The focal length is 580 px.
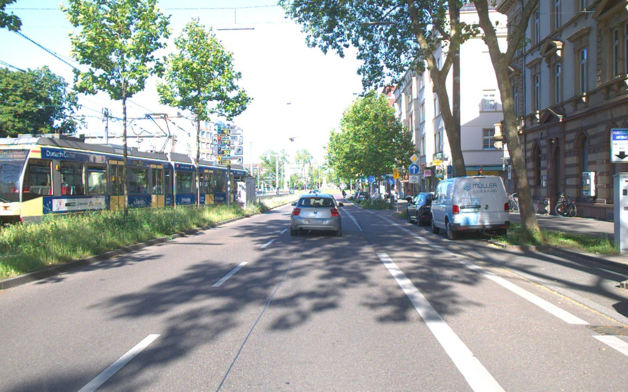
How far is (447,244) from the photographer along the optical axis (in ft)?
55.7

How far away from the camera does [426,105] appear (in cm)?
5971

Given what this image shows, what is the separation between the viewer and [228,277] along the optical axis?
33.7 ft

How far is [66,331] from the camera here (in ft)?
20.9

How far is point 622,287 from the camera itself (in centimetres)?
893

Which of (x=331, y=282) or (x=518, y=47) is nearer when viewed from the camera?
(x=331, y=282)

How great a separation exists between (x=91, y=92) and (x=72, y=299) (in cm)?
1232

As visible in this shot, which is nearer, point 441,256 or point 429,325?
point 429,325

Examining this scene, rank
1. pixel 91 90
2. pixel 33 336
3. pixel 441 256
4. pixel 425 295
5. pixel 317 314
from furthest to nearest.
1. pixel 91 90
2. pixel 441 256
3. pixel 425 295
4. pixel 317 314
5. pixel 33 336

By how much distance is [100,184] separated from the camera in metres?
24.9

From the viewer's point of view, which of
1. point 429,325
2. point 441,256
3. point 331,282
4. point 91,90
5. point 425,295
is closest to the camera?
point 429,325

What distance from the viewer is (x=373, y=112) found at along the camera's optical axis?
53.7 meters

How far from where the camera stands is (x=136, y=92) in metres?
19.2

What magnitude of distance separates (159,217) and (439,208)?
9862mm

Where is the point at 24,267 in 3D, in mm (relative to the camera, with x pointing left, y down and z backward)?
(4886, 1154, -9938)

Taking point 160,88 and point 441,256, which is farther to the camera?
point 160,88

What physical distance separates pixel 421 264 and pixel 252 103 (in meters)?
17.9

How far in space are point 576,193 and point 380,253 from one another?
18.4m

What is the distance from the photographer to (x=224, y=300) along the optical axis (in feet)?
26.8

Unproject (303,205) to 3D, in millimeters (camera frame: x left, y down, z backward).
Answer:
(351, 292, -19221)

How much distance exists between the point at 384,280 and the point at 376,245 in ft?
20.6

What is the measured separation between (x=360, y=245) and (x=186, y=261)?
5744mm

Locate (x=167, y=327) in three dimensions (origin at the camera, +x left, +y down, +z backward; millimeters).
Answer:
(1662, 1416, -6646)
